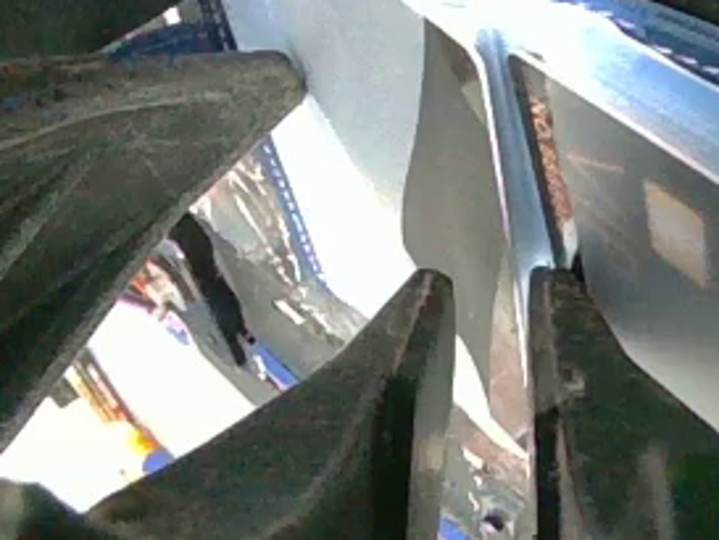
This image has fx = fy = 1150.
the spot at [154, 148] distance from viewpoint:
0.17 metres
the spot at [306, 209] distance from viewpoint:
0.22 metres
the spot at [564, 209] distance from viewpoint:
0.13 metres
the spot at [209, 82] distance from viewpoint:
0.17 metres
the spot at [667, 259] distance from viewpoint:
0.12 metres
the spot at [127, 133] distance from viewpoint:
0.16 metres
